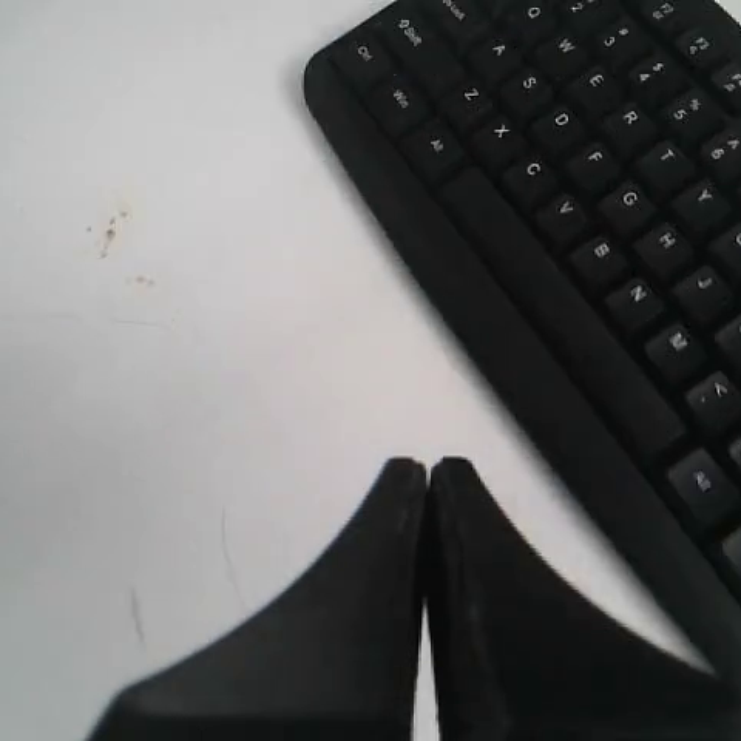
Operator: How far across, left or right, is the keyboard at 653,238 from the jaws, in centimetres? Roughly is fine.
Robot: It's 8 cm to the right.
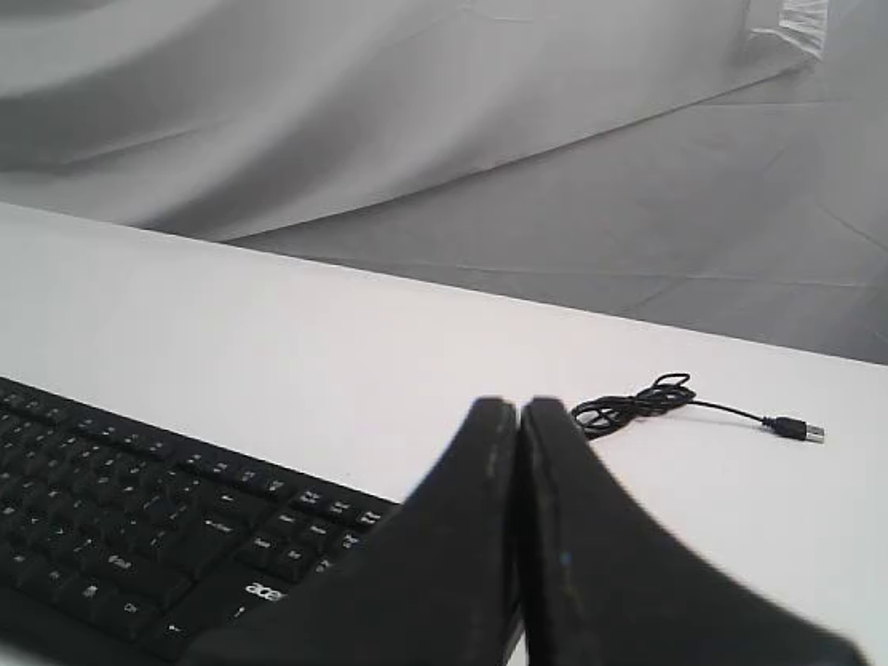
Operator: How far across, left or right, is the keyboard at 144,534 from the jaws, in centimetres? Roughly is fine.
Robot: It's 18 cm to the left.
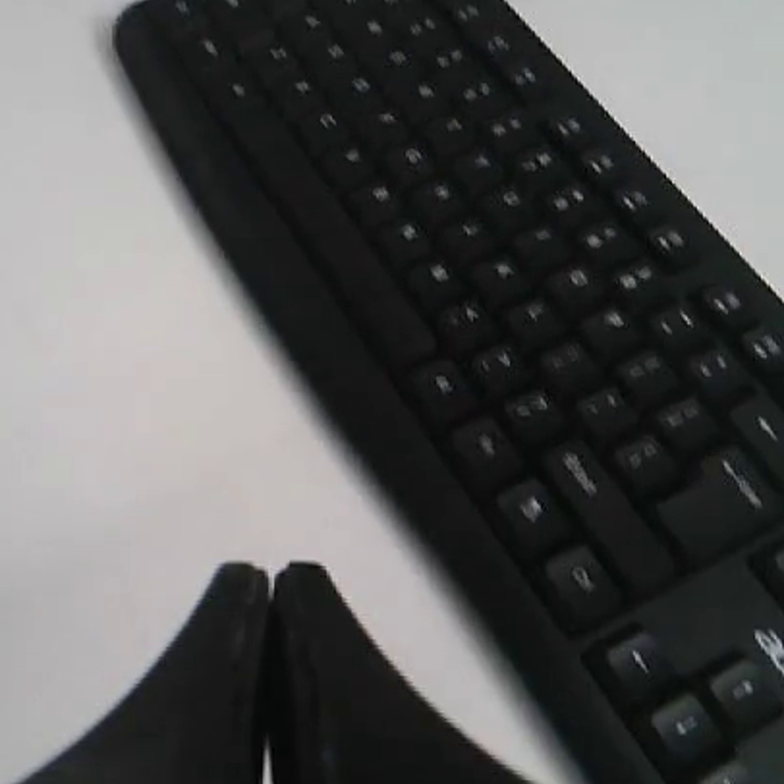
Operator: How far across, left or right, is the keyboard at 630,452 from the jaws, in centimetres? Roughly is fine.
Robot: It's 11 cm to the right.
